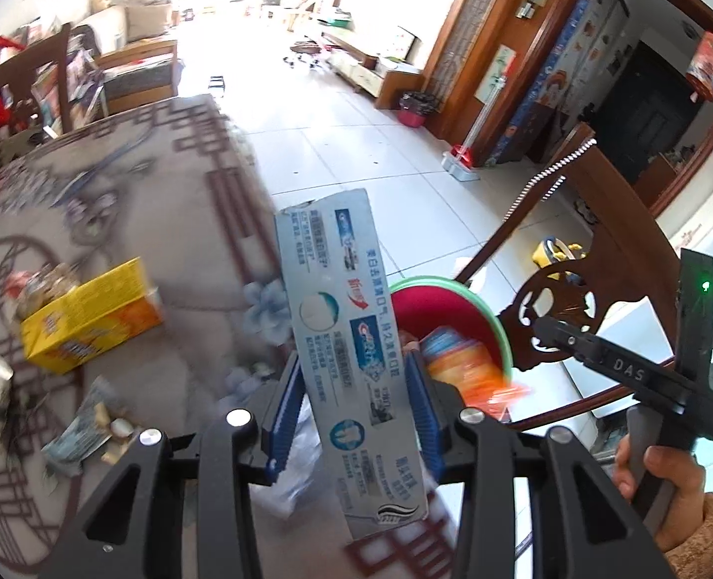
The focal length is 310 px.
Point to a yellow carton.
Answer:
(91, 312)

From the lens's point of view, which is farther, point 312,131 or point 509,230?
point 312,131

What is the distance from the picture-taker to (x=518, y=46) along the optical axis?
132.7 cm

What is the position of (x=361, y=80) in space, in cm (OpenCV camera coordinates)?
(4.1, -183.1, 223.3)

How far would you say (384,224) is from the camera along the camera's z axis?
148.3 centimetres

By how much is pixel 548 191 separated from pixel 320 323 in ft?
1.691

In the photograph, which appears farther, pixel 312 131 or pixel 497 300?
pixel 312 131

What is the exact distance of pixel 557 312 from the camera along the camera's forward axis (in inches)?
17.87

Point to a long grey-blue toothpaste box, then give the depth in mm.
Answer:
(346, 332), 105 mm

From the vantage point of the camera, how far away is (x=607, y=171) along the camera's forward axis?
335 millimetres

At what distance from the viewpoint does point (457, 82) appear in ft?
5.915

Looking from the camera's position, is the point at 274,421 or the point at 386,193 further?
the point at 386,193

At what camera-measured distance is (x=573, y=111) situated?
2.120 metres

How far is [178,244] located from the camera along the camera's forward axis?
28.1 centimetres

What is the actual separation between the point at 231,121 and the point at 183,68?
170.1 cm

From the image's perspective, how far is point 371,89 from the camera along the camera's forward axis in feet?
7.200

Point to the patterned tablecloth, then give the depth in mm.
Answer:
(126, 179), 306 mm

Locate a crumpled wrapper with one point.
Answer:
(85, 426)

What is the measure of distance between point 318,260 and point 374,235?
0.022 metres

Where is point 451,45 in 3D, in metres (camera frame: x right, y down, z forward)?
(0.726, -1.854, 1.704)

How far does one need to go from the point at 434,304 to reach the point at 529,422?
318 mm
